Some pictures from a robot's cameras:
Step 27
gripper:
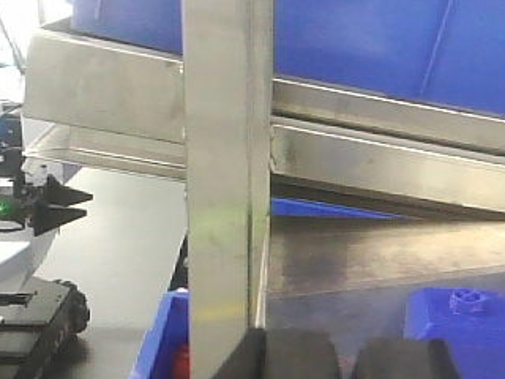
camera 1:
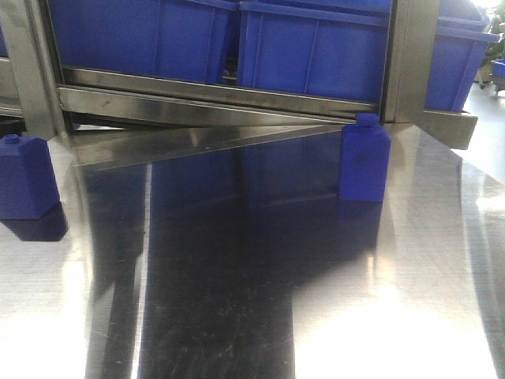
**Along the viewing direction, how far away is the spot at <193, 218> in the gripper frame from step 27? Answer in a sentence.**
Its depth is about 60.2 cm.

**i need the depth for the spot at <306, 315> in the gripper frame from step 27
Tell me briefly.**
Looks like 44.7 cm.

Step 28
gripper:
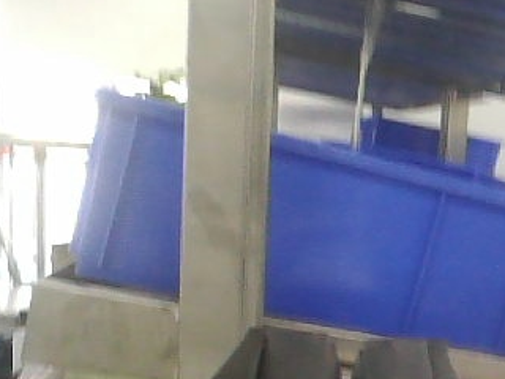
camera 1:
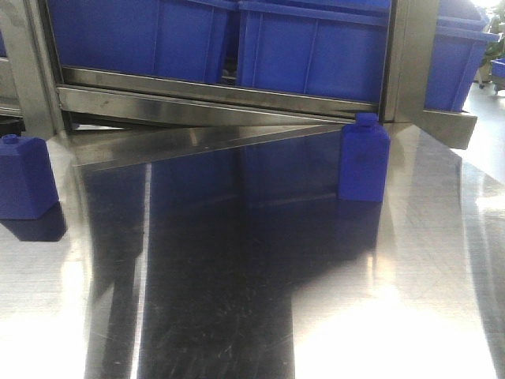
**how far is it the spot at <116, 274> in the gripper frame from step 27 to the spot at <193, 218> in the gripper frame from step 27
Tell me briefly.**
About 149.5 cm, straight-line.

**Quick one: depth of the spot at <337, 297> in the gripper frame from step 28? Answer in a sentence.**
It's about 71.8 cm away.

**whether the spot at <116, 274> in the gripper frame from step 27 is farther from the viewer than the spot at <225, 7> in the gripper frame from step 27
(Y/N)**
Y

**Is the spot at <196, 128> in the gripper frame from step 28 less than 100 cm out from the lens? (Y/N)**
Y

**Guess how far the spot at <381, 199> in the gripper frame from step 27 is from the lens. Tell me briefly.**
61.7 cm, roughly.

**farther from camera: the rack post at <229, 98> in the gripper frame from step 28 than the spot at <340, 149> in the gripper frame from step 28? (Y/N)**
N

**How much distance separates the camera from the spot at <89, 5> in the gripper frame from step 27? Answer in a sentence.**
The camera is 65.2 cm from the spot at <89, 5> in the gripper frame from step 27.

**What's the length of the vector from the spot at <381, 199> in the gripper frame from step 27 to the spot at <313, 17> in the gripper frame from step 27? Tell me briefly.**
Approximately 17.2 cm.

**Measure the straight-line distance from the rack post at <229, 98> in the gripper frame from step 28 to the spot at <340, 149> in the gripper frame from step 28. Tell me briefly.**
Roughly 14.2 cm.

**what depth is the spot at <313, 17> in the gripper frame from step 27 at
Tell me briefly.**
Approximately 67.1 cm.

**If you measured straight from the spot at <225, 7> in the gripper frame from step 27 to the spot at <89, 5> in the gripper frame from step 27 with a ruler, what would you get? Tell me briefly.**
Estimated: 14.7 cm.

